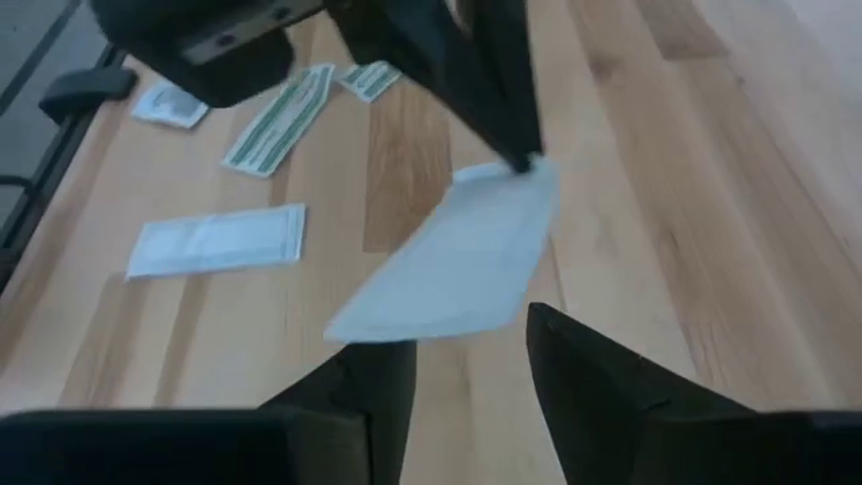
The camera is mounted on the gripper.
1. Two claims: the small white packet near (249, 237) is to the left of the thin white packet near (455, 282), or the small white packet near (249, 237) is to the right of the thin white packet near (455, 282), from the camera's view. Which direction appears in the true claim: left or right?
Left.
2. With the gripper at the image centre, which of its sides is less likely to bump the small white packet near (249, 237), left or right?
Right.
